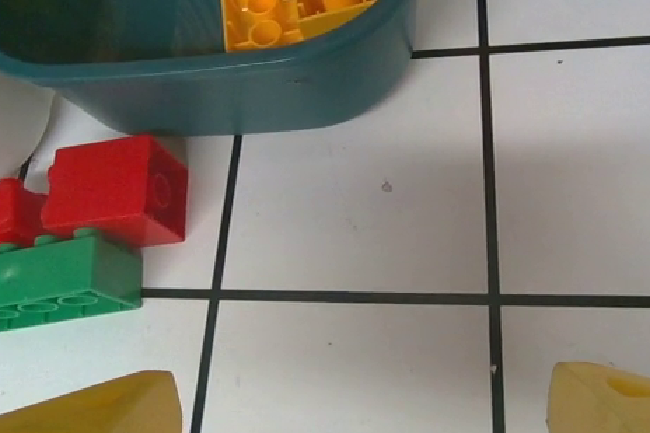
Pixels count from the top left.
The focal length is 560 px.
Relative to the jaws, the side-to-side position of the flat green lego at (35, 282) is 107 millimetres left.
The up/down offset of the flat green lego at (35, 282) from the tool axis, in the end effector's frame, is 36 millimetres down.
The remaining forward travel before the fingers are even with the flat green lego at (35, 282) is 83 millimetres.
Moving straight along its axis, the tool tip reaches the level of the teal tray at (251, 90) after 105 millimetres.
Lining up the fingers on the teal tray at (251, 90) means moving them 33 millimetres left and 23 millimetres up.
